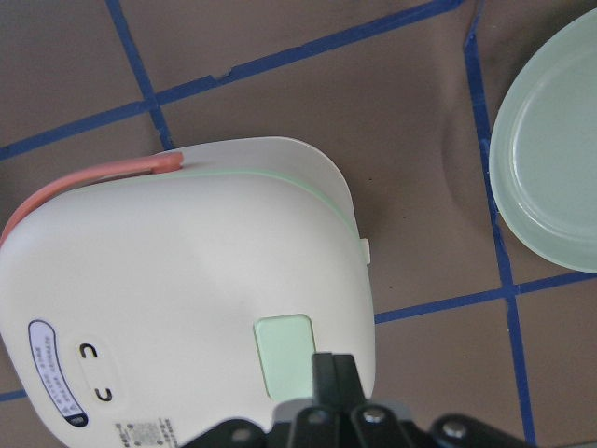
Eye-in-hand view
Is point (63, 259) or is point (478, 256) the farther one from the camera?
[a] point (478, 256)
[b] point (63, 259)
[a] point (478, 256)
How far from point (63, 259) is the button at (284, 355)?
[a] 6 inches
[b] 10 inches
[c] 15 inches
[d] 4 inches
[d] 4 inches
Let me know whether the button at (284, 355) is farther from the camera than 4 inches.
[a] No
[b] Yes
[b] Yes
